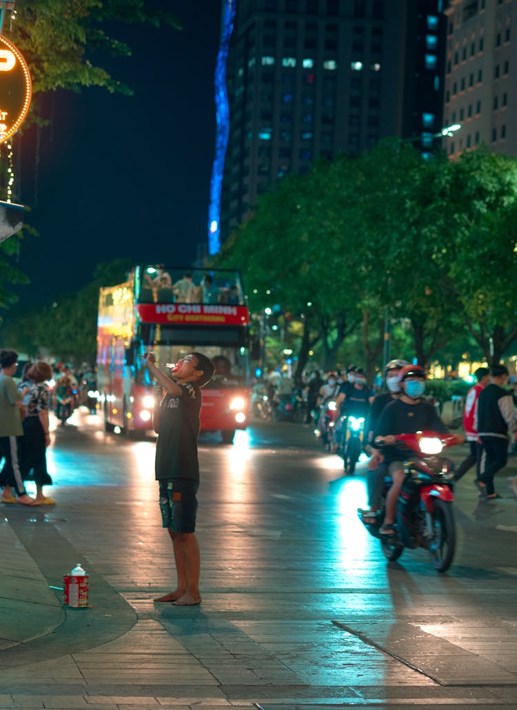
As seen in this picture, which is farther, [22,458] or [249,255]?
[249,255]

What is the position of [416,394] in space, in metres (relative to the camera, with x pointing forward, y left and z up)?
(12.41, -1.46, -0.37)

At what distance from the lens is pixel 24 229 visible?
69.4 feet

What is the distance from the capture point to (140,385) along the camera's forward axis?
31.6 meters

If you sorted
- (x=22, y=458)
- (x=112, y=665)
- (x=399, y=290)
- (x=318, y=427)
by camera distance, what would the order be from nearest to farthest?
(x=112, y=665)
(x=22, y=458)
(x=318, y=427)
(x=399, y=290)

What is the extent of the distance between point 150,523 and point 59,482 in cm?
547

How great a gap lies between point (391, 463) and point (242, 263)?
54.9 metres

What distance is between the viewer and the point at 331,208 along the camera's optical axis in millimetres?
53938

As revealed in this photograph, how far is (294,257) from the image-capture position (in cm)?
6006

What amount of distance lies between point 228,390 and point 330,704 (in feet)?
81.9

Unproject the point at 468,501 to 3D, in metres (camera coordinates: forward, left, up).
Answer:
(18.86, -2.96, -2.07)

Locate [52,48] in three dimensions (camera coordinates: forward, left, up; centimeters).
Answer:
(1645, 253, 377)

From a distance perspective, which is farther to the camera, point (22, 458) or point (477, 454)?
point (477, 454)

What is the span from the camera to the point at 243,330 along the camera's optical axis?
3167 centimetres

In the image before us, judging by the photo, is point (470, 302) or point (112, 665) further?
point (470, 302)

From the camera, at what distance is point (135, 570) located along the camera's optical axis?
1109 cm

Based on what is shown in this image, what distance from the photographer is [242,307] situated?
105ft

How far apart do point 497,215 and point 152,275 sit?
33.9 ft

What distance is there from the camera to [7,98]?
8.59 metres

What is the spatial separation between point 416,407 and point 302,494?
6.88 meters

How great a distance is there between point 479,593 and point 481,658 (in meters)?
2.59

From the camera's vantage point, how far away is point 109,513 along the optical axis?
15.5 meters

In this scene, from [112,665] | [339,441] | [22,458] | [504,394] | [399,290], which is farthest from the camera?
[399,290]
